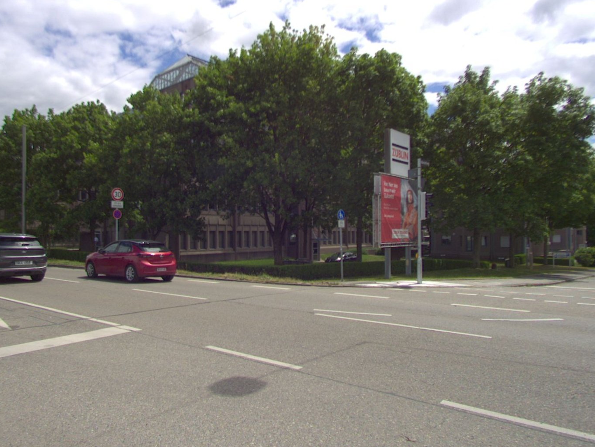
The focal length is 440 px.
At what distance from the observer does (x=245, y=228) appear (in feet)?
149

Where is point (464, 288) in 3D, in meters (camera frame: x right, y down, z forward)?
(5.42, 2.08, 15.17)

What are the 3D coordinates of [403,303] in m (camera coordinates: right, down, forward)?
(2.40, 1.80, 10.49)

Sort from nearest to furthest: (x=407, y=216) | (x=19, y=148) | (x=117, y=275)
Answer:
(x=117, y=275) < (x=407, y=216) < (x=19, y=148)

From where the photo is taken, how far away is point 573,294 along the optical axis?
13.9m

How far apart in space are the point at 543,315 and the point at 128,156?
22.8 metres

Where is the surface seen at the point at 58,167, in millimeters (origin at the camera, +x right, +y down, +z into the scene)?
(-17676, -4014, 30593)

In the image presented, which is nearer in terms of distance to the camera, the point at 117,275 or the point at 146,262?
the point at 146,262

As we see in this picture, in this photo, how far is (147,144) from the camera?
2526 cm

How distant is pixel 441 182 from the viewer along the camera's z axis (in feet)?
86.2

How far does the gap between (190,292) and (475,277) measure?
13992mm

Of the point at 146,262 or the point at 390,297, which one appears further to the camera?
the point at 146,262

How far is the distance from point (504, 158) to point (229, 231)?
26746 mm

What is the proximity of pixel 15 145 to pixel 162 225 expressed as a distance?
16.9m

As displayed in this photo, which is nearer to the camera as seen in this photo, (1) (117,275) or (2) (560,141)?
(1) (117,275)

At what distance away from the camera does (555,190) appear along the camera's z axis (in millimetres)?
23492

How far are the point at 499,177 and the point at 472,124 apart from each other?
3.39 meters

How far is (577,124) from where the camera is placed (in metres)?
24.8

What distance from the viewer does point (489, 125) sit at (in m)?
23.8

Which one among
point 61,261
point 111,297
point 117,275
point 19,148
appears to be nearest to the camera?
point 111,297

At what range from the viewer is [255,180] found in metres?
22.9

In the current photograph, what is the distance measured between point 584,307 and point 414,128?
54.4 feet

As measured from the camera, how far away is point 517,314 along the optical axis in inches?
359
